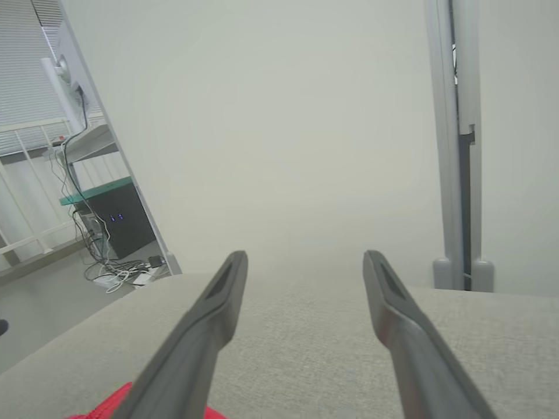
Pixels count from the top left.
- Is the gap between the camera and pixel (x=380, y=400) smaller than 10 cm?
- no
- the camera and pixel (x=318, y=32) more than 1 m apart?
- no
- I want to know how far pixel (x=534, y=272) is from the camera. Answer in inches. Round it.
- about 20 in
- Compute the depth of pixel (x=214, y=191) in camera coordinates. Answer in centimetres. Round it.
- about 91 cm
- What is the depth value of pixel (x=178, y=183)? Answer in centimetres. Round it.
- about 99 cm
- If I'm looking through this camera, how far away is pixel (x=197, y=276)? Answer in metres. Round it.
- about 0.59 m
